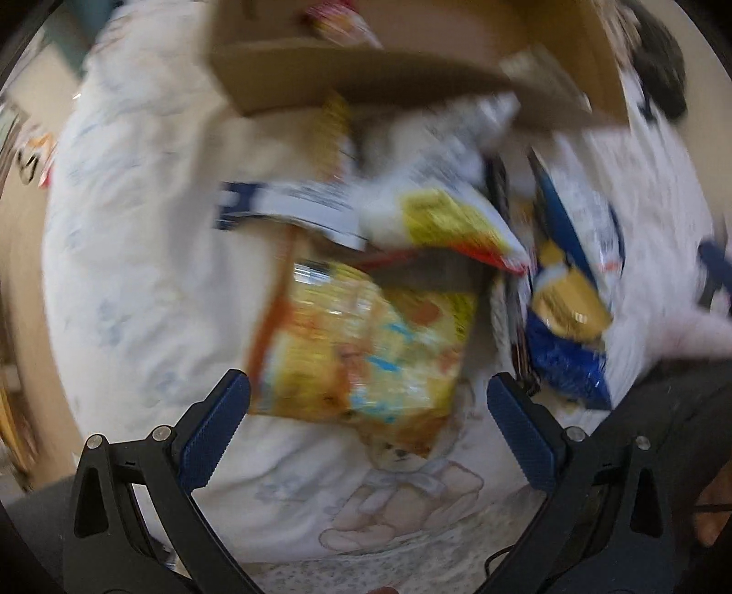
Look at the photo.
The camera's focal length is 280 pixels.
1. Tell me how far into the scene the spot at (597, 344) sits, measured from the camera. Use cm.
about 11.5 centimeters
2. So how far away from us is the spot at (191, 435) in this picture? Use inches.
about 2.4 inches
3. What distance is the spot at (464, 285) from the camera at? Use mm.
about 160 millimeters
